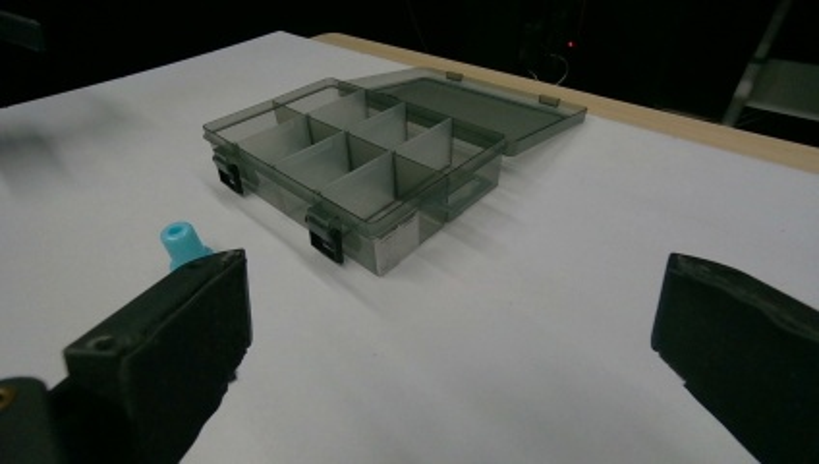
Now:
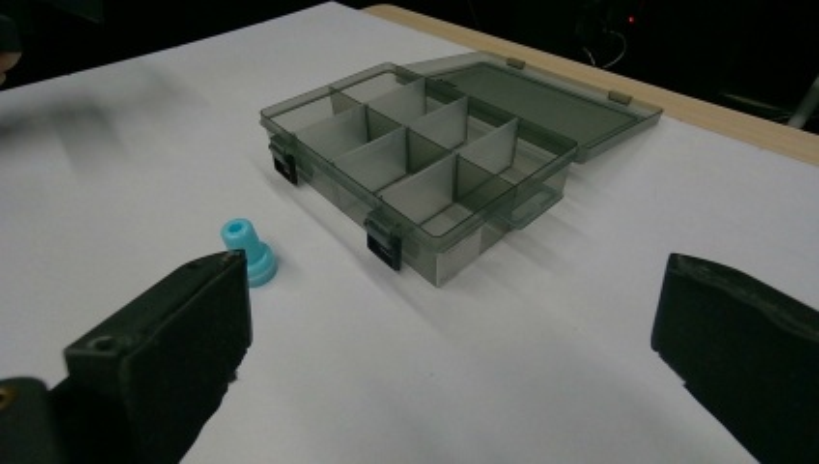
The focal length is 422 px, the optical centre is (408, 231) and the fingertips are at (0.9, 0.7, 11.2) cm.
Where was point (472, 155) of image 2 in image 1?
[408, 152]
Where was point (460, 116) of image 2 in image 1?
[399, 122]
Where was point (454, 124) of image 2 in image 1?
[394, 129]
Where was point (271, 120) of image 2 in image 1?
[215, 134]
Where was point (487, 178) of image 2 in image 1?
[428, 177]
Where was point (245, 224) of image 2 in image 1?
[185, 226]
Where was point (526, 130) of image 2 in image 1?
[460, 129]
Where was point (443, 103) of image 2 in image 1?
[382, 110]
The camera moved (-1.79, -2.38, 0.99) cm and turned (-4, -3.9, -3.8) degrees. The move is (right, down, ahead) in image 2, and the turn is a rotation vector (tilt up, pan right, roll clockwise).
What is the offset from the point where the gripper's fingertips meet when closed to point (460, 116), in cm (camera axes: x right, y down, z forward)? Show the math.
Same point in image 1: (399, 122)
Lens distortion: small
With the camera's turn undone = (399, 122) rotated by (4, 3.9, 3.8) degrees = (436, 90)
Disparity in y = 90 - 116 = -26 px
Pixels from centre = 90 - 231 = -141 px
Depth = (focal length × move down - pixels from centre × move ahead) / disparity = (422 × (-2.38) - (-141) × 0.99) / (-26) = (-1004.36 - (-139.59)) / (-26) = -864.77 / (-26) = 33.3 cm
Right of the camera = (x - centre x) × depth / focal length = (460 - 408) × 33.3 / 422 = 4.1 cm
Down from the camera = (y - centre y) × depth / focal length = (116 - 231) × 33.3 / 422 = -9.1 cm
From the fingertips = (right, down, depth) - fingertips = (4.1, -9.1, 33.3) - (0.9, 0.7, 11.2) = (3.2, -9.8, 22.1) cm
Is that point where the fingertips would close? no
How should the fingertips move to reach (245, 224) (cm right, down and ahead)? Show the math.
Same point in image 1: (185, 226)
Lens distortion: small
With the camera's turn undone = (185, 226) rotated by (4, 3.9, 3.8) degrees = (221, 184)
Disparity in y = 184 - 224 = -40 px
Pixels from centre = 184 - 231 = -47 px
Depth = (focal length × move down - pixels from centre × move ahead) / disparity = (422 × (-2.38) - (-47) × 0.99) / (-40) = (-1004.36 - (-46.53)) / (-40) = -957.83 / (-40) = 23.9 cm
Right of the camera = (x - centre x) × depth / focal length = (245 - 408) × 23.9 / 422 = -9.2 cm
Down from the camera = (y - centre y) × depth / focal length = (224 - 231) × 23.9 / 422 = -0.4 cm
From the fingertips = (right, down, depth) - fingertips = (-9.2, -0.4, 23.9) - (0.9, 0.7, 11.2) = (-10.1, -1.1, 12.7) cm
Is that point where the fingertips would close? no
